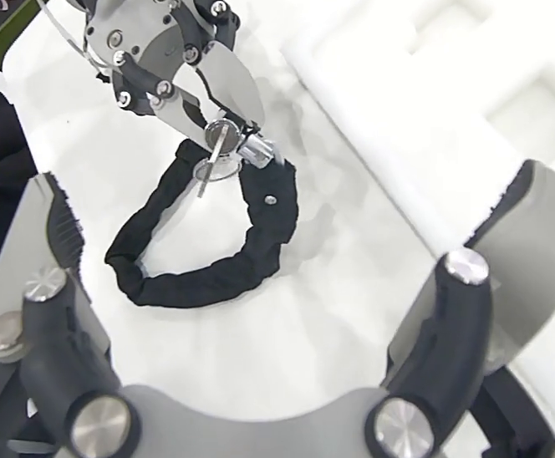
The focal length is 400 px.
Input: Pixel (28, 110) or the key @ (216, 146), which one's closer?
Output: key @ (216, 146)
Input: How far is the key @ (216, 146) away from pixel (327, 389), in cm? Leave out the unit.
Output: 20.3
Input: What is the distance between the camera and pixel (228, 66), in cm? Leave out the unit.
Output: 20.5
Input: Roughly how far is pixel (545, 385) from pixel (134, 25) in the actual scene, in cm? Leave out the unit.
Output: 30.3
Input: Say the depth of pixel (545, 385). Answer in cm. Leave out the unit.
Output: 22.0
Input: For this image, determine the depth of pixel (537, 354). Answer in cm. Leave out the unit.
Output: 22.4
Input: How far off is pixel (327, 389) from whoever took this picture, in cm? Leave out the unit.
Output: 31.0
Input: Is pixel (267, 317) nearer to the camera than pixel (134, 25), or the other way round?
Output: pixel (134, 25)
